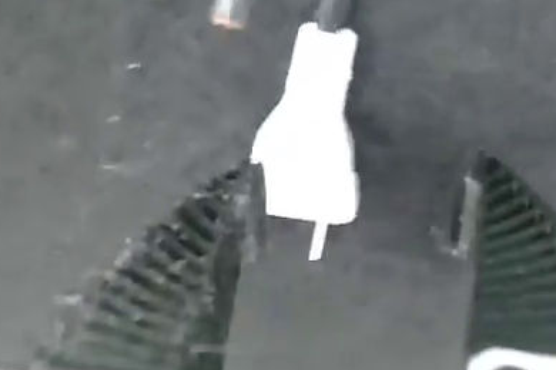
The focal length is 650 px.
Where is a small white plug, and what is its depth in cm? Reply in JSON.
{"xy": [311, 131], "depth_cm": 12.4}
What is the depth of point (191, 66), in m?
0.128
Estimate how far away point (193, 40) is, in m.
0.125
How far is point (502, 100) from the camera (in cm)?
12.7
